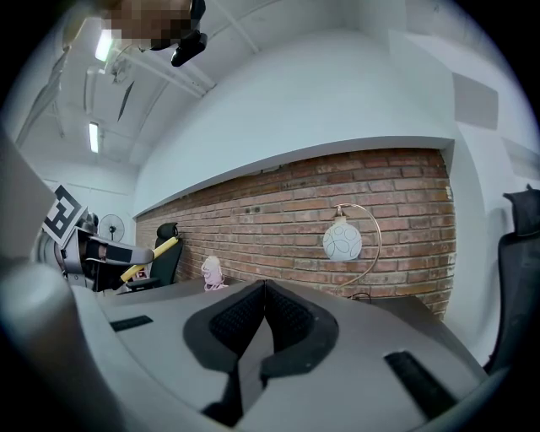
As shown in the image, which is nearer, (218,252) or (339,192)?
(339,192)

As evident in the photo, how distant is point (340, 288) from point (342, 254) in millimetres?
272

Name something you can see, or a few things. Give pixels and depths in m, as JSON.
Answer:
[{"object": "knife", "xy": [166, 246], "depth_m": 0.191}]

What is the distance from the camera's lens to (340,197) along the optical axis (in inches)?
21.19

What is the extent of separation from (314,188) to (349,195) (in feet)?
0.56

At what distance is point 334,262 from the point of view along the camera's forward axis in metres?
0.52

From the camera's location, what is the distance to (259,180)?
2.478 feet

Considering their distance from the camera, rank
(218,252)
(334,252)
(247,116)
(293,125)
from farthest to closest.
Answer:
(218,252), (247,116), (293,125), (334,252)

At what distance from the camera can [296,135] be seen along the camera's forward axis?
20.15 inches

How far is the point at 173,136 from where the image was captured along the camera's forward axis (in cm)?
122.5

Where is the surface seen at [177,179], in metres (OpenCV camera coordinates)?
(-0.825, -0.358, 0.994)

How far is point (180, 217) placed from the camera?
1187 millimetres

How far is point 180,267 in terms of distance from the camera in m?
1.13

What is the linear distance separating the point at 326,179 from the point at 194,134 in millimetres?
1174

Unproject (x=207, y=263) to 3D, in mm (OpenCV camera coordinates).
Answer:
(-345, 256, 660)

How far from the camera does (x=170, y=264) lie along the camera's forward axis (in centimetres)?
91.0

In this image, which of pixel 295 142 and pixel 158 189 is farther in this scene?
pixel 158 189

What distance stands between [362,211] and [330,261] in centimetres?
26.5
